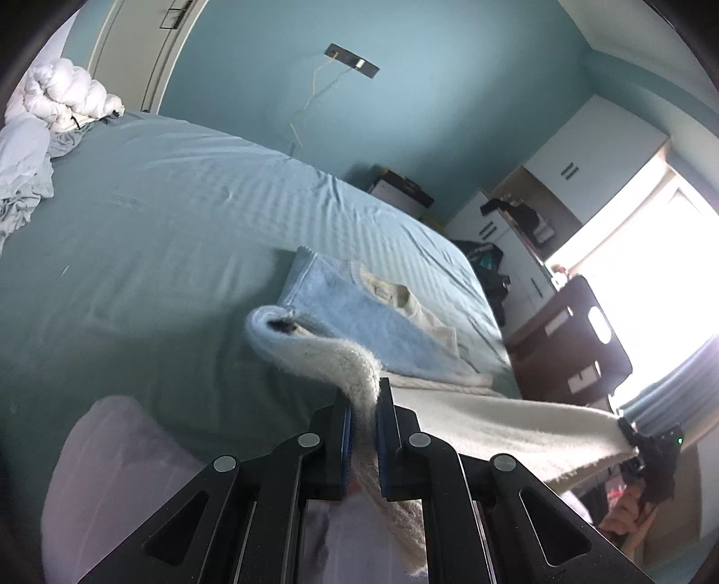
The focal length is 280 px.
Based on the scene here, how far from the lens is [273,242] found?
22.79 inches

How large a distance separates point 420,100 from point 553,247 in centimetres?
134.8

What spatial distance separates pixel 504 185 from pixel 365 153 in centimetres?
122.4

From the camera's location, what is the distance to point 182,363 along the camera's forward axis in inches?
12.95

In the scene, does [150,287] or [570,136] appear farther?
[570,136]

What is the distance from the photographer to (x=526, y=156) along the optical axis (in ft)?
5.49

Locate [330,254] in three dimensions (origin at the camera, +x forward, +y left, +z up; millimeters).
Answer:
(674, 85, 138)

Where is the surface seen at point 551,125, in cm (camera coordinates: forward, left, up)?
(142.8, -146.2, 144.7)

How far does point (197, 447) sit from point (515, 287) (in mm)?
1842

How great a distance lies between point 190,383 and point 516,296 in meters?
1.79

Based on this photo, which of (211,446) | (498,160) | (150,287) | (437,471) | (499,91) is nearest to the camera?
(437,471)

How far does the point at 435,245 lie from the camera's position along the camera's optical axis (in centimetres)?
111.8

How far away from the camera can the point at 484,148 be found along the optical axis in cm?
163.1

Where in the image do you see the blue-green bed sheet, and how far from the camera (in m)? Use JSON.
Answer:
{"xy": [157, 225], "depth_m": 0.411}

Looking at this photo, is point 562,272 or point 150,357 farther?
point 562,272

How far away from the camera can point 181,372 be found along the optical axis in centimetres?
32.2

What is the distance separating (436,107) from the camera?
139.7 cm

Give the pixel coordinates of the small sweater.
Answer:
(360, 310)

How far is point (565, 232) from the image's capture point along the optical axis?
1.52 meters
